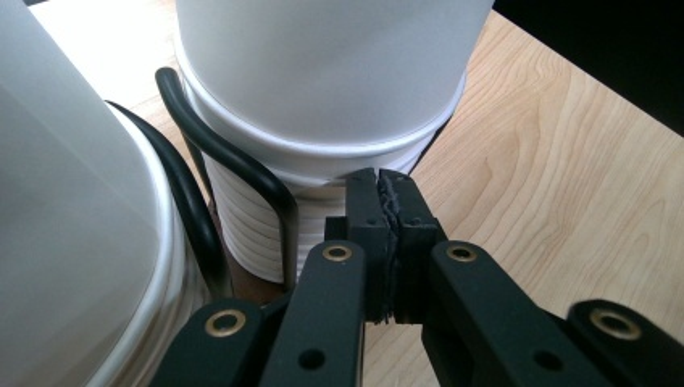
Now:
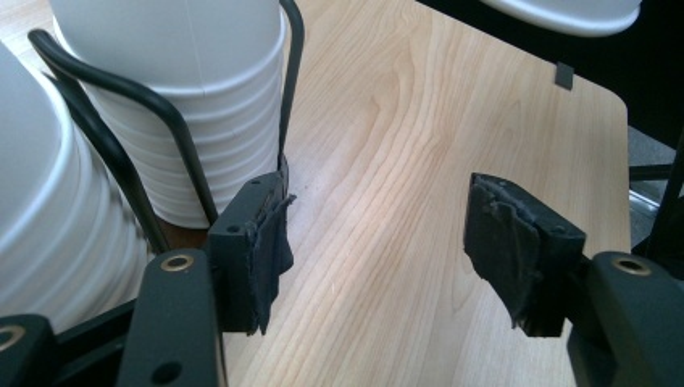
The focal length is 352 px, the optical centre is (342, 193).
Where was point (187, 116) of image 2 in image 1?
[302, 201]
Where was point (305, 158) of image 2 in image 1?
hidden
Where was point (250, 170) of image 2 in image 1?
hidden
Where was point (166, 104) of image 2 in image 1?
[284, 191]
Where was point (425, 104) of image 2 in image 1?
[545, 180]
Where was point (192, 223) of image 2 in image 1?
[268, 276]
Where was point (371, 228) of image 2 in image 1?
hidden
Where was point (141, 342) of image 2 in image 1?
on the gripper
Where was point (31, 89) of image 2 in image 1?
[137, 201]
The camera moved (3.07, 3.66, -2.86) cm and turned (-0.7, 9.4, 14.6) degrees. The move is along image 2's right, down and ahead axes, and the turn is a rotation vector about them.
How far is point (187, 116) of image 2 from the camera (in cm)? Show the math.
Match in image 1: (302, 201)
Lens distortion: small
With the camera's turn undone = (302, 201) rotated by (0.7, -9.4, -14.6) degrees = (245, 215)
Parallax in y = 215 − 116 = 99 px
Pixels from centre = 215 − 193 = 22 px
Depth = (focal length × move down − pixels from centre × move ahead) ÷ parallax = (352 × 3.66 − 22 × (-2.86)) ÷ 99 = (1288.32 − (-62.92)) ÷ 99 = 1351.24 ÷ 99 = 13.6 cm
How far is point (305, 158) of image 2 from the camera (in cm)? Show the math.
Match in image 1: hidden, so can't triangulate
Depth by eye ≈ 27.9 cm
